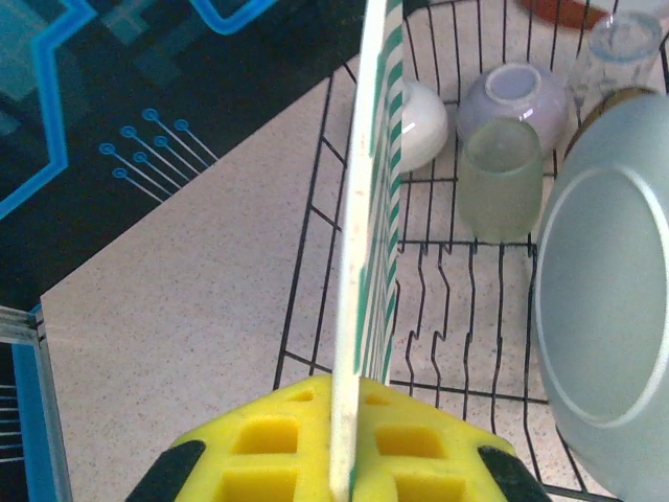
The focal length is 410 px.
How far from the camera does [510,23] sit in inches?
20.97

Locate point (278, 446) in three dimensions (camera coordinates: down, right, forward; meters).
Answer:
(0.034, -0.010, 0.071)

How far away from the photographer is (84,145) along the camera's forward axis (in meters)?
0.512

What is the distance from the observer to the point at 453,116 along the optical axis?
51.0 centimetres

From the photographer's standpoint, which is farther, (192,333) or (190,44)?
(192,333)

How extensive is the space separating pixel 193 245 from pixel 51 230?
20.6 centimetres

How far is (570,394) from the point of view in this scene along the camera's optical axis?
0.284 meters

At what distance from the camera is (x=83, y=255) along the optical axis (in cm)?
63.9

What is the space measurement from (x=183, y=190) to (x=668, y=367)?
1.989 feet

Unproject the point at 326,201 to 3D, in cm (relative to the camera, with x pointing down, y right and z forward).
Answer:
(-6.4, -1.0, 53.2)

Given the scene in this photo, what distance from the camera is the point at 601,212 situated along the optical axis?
258mm

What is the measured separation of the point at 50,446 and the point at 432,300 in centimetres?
55.1

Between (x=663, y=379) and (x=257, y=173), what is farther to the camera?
(x=257, y=173)

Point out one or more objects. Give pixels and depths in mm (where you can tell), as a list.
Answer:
- green-and-white striped plate [366,209]
- translucent cup [502,173]: 318 mm
- black wire dish rack [418,314]

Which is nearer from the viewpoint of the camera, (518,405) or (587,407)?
(587,407)

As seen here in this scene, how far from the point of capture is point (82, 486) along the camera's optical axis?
50.5 centimetres

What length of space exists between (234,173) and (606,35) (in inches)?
18.52

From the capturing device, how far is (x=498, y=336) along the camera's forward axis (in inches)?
15.87
